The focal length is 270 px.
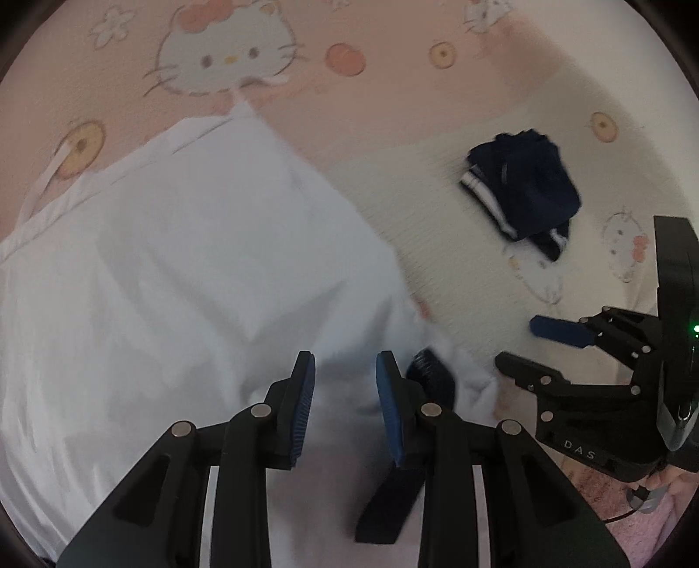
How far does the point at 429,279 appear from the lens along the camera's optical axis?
18.8 centimetres

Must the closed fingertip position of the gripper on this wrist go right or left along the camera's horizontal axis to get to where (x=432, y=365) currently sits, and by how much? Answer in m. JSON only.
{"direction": "right", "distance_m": 0.049}

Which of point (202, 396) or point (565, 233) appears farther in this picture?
point (565, 233)

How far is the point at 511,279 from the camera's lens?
212 millimetres

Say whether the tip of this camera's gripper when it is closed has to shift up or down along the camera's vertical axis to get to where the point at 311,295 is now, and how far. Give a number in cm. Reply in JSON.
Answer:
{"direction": "up", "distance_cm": 3.3}

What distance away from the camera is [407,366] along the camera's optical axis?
0.499 ft

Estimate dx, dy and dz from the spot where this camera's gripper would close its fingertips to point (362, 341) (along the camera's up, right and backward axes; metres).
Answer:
(0.006, 0.009, -0.022)

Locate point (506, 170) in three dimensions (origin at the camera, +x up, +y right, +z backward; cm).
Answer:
(12.7, 16.7, -22.5)

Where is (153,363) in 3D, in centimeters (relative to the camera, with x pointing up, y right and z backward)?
(-4.1, -11.1, -12.2)

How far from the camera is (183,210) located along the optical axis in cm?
16.5

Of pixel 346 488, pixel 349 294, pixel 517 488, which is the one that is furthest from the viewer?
pixel 349 294

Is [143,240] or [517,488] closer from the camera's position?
[517,488]

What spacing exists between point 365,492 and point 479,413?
87mm

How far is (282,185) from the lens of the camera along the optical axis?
7.51 inches

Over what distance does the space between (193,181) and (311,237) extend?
0.111m

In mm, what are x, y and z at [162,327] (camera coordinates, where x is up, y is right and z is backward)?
(-22, -108, -131)

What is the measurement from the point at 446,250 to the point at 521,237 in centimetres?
9.6

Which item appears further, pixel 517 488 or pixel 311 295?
pixel 311 295

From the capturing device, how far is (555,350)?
7.59 inches

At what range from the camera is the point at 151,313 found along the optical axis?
0.435ft

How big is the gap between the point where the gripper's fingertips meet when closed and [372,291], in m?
0.052

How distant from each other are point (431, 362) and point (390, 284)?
5.5 cm

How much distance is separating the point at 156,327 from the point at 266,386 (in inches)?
3.01

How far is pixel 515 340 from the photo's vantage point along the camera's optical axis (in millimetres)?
185

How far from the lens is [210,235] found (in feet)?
0.534

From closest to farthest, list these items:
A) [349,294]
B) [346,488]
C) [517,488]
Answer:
[517,488]
[346,488]
[349,294]

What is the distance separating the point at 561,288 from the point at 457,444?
0.896 ft
